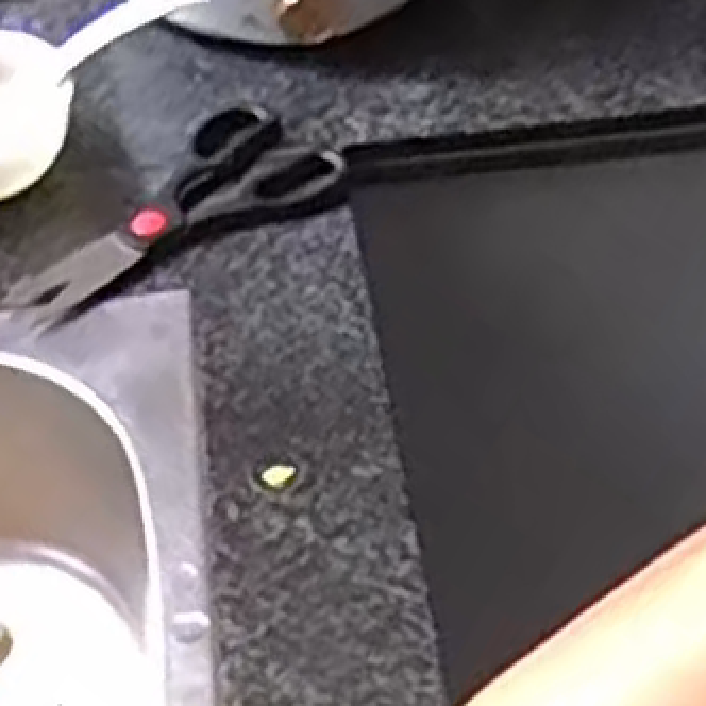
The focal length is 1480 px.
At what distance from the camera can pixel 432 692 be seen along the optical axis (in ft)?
2.010

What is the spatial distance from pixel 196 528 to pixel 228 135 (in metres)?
0.277

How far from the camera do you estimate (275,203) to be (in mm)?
811

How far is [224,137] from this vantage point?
85.2 centimetres

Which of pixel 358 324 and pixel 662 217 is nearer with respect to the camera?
pixel 358 324

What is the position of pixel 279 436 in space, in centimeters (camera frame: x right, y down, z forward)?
(-3.5, 4.0, 70.6)

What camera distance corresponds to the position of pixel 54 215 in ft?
2.708

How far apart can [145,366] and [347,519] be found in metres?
0.140

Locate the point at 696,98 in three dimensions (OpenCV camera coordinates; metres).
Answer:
(0.199, -0.148, 0.862)

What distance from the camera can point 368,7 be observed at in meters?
0.877

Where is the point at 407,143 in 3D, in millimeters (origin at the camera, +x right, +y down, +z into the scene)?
(31, -122, 857)

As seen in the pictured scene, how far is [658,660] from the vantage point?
352 millimetres

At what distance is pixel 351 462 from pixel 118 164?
0.849 feet

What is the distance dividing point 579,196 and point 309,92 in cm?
17.8

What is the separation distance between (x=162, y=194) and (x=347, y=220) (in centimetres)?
10.6

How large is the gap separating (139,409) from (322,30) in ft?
0.946

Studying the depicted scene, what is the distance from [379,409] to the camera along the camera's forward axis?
0.712m

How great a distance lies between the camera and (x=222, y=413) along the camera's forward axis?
717 millimetres

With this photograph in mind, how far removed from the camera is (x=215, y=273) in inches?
30.78

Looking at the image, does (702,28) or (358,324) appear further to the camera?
(702,28)
